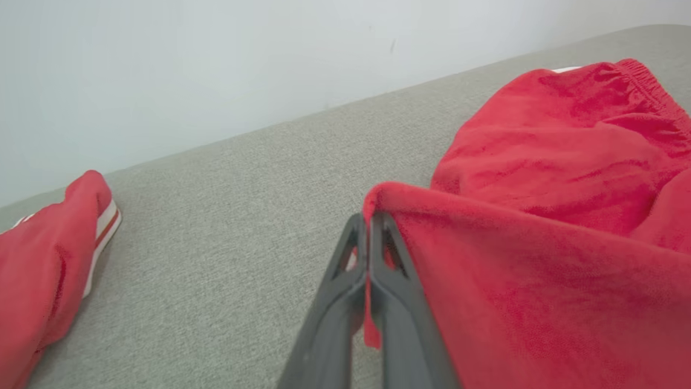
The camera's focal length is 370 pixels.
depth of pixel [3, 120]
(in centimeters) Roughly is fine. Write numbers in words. forty-one centimetres
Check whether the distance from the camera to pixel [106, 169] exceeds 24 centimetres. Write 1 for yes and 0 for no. 1
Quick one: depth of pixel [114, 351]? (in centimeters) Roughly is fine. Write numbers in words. eighteen centimetres
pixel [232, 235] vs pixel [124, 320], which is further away pixel [232, 235]
